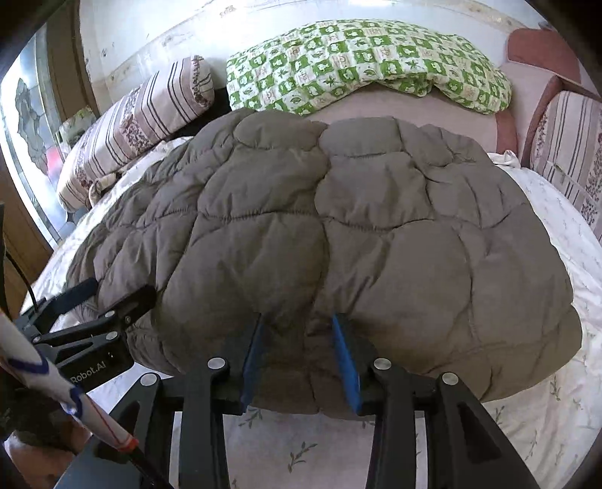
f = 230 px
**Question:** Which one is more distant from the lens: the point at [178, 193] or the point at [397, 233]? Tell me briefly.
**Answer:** Farther: the point at [178, 193]

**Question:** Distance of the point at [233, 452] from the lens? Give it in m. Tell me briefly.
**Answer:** Roughly 0.12 m.

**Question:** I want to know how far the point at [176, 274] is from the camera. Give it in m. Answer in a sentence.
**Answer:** It's about 0.14 m away.

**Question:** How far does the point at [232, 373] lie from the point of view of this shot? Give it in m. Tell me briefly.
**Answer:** Estimated at 0.07 m.

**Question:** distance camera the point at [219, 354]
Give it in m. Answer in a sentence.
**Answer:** It's about 0.08 m away.

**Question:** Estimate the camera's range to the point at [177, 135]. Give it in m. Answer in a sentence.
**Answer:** The camera is 0.59 m from the point at [177, 135].

